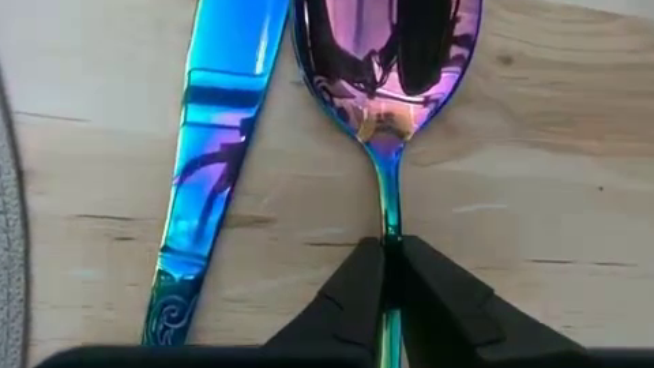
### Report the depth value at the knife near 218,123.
about 96 millimetres

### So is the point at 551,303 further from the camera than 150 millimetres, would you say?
no

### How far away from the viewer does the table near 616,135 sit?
about 113 millimetres

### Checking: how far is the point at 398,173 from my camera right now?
about 101 millimetres

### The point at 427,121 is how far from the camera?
about 99 millimetres

